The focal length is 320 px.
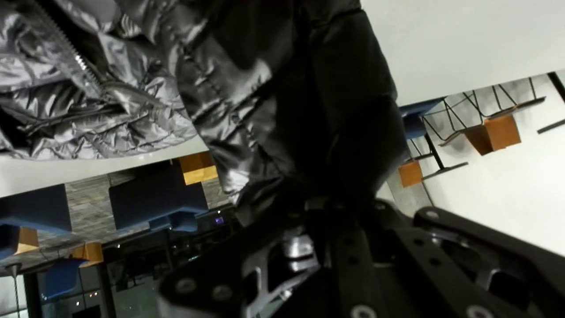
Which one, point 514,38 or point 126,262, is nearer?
point 514,38

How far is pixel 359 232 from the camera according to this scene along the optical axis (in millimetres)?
103

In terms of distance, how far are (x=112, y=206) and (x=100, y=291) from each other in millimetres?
3447

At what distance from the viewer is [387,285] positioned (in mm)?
88

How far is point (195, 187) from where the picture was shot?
2.961 metres

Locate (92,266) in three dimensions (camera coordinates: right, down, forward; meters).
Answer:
(-3.226, 1.833, 5.499)

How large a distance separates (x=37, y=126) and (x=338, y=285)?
18.53 inches

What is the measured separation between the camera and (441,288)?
7.6 centimetres

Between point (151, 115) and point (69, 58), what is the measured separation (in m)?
0.151

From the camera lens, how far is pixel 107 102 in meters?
0.393

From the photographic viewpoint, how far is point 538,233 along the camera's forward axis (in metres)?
3.762

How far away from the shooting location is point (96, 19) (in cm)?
25.4

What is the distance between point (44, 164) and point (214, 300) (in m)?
0.722

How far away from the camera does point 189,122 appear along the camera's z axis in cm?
45.5

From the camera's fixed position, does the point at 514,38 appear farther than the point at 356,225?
Yes

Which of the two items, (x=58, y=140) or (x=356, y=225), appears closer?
(x=356, y=225)

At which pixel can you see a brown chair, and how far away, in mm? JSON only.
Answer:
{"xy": [502, 134], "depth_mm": 3622}

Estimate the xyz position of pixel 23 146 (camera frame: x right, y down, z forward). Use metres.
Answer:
(-0.345, -0.016, 0.431)

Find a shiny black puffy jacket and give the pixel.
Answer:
(247,88)
